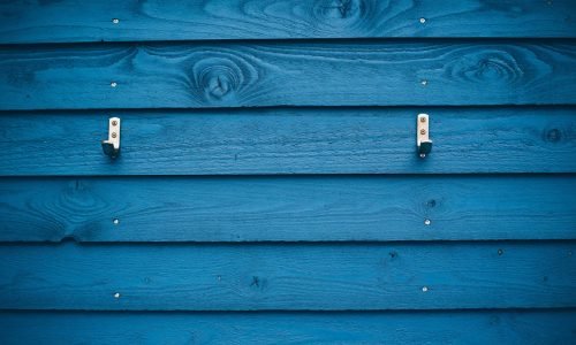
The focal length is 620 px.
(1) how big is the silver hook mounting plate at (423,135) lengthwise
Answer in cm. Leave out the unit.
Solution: 8.0
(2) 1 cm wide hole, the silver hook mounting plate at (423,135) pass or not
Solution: Nope.
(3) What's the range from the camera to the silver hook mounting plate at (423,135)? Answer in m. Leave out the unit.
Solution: 1.158
